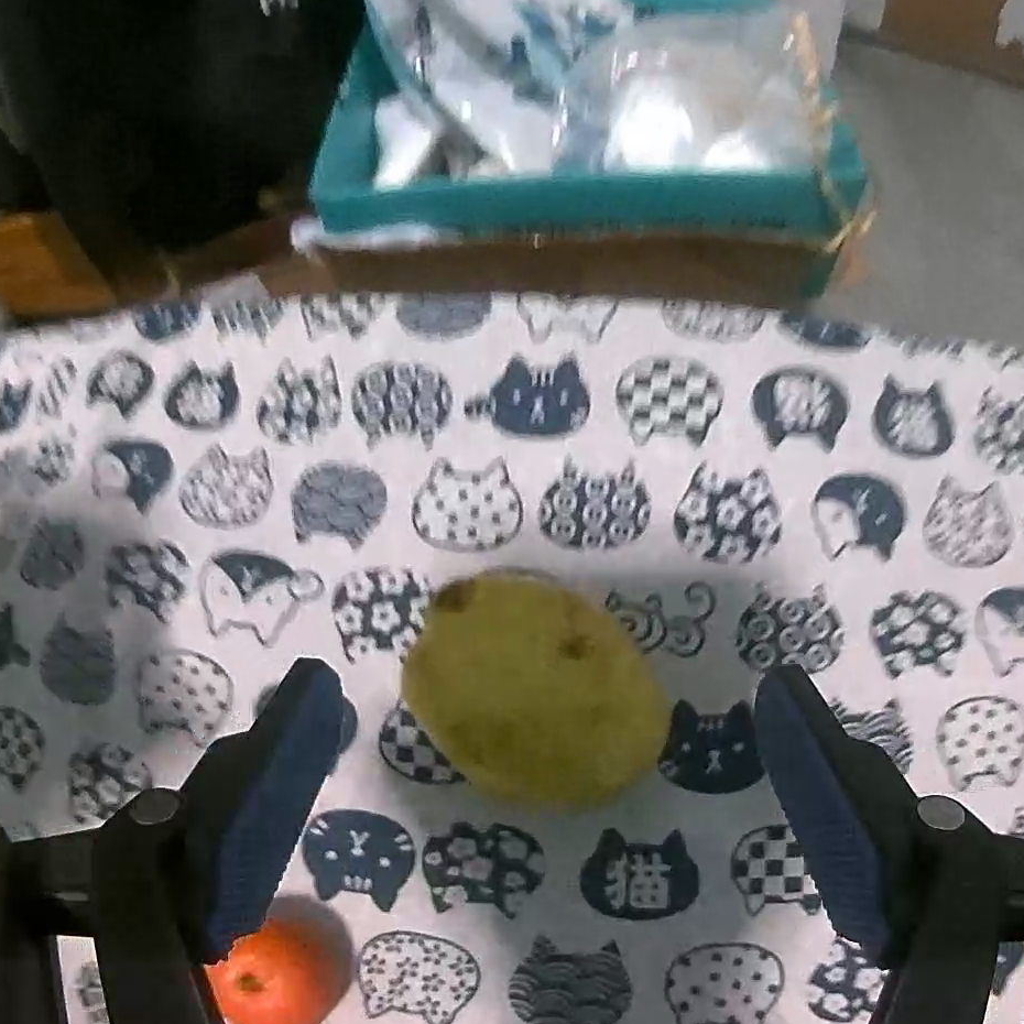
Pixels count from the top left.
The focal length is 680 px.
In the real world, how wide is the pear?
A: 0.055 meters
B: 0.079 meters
B
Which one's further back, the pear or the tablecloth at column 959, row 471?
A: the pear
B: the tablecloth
B
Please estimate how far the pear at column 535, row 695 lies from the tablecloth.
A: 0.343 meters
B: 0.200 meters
B
